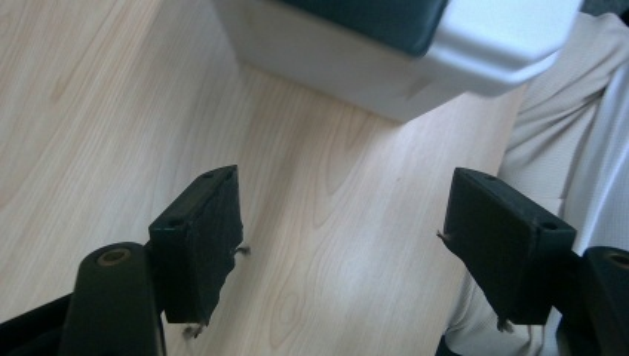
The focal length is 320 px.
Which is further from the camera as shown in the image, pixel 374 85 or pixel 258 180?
pixel 258 180

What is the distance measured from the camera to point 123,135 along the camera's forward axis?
0.813 feet

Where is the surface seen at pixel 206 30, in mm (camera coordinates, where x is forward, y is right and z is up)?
(257, -86, 119)

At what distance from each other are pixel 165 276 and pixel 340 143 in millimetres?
203

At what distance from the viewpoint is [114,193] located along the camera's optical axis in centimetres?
24.5

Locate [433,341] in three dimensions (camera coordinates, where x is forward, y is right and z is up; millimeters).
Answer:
(254, 95, -130)

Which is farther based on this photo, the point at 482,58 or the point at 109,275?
the point at 482,58

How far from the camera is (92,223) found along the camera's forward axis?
24.2cm

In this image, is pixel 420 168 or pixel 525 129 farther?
pixel 525 129

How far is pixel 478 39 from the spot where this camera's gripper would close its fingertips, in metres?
0.08

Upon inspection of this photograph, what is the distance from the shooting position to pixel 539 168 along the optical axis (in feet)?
0.99

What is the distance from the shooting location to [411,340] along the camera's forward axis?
0.25 meters

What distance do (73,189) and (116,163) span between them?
37 millimetres

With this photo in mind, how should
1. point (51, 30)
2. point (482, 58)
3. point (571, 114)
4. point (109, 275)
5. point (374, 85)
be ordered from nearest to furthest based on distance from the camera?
1. point (109, 275)
2. point (482, 58)
3. point (374, 85)
4. point (51, 30)
5. point (571, 114)

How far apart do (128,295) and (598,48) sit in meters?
0.44

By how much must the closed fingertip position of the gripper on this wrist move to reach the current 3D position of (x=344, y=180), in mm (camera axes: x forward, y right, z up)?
(143, 15, 6)

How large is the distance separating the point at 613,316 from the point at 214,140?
243mm

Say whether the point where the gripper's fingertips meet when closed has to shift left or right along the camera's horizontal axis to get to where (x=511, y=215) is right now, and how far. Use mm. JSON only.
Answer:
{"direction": "right", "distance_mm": 36}

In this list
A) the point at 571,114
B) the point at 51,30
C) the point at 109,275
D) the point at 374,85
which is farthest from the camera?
the point at 571,114

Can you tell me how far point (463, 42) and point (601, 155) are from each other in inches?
10.35

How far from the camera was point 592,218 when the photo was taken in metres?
0.28

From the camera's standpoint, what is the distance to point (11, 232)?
0.24 metres

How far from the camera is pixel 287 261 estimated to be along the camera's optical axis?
0.25 meters

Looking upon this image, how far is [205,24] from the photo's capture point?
0.844 feet

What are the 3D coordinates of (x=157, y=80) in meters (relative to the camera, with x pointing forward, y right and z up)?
(0.252, -0.123, 0.077)

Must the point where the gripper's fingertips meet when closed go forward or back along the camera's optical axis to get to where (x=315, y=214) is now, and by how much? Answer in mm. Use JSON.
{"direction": "forward", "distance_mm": 140}

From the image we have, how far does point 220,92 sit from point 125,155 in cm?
8.7
